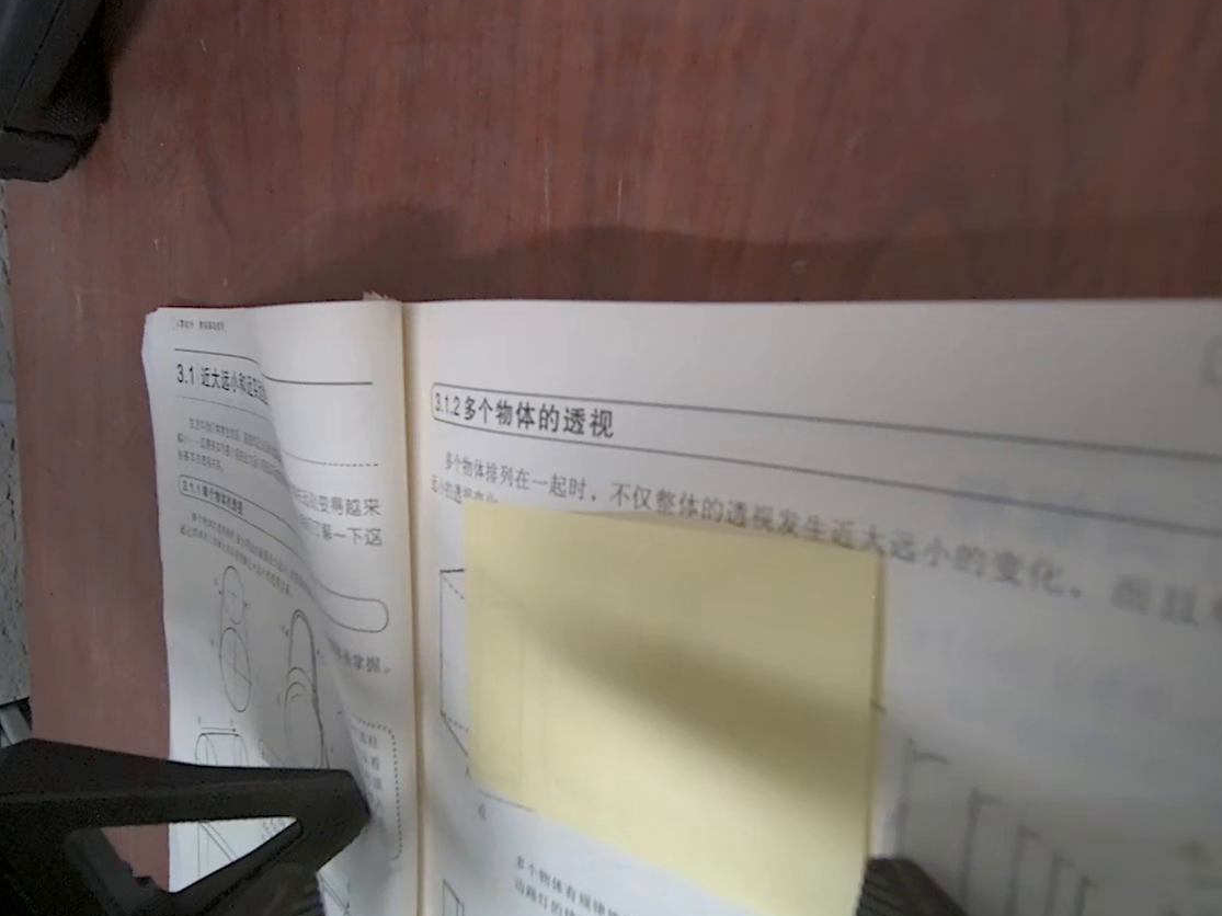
<question>Reading the objects left to right like words in a sentence, does the page @ x=1161, y=504 come before or after the sticky note @ x=671, y=650?</question>
<answer>after</answer>
<question>If this photo were flipped horizontally, left to right, would the sticky note @ x=671, y=650 be on the right or left side of the page @ x=1161, y=504?</question>
<answer>right</answer>
